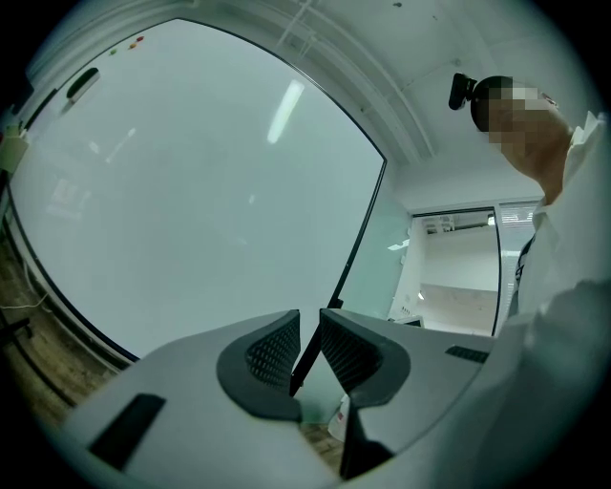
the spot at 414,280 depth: 2223 millimetres.
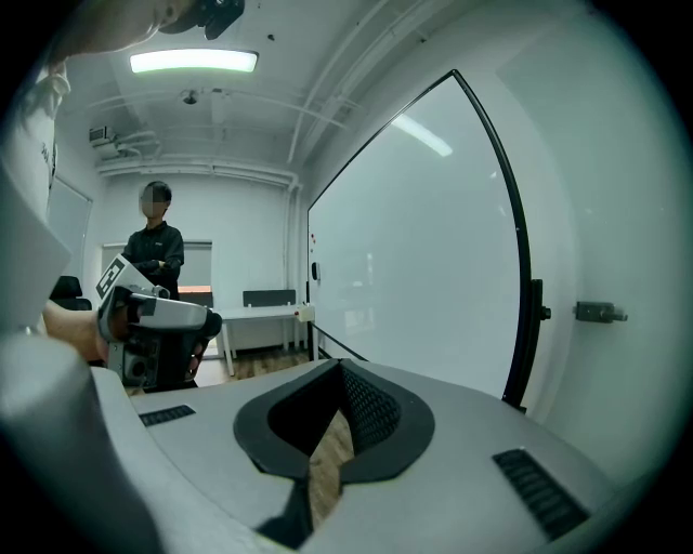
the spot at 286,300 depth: 2460 millimetres.
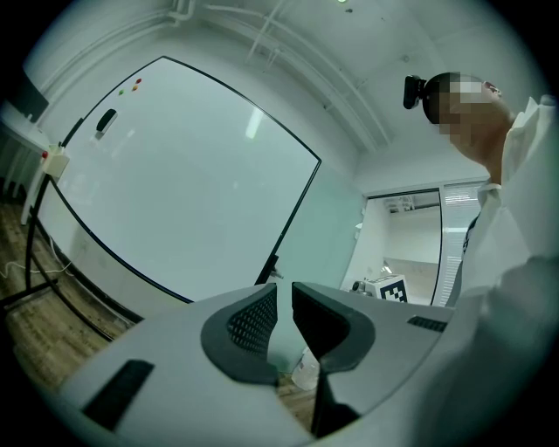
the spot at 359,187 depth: 1754 millimetres.
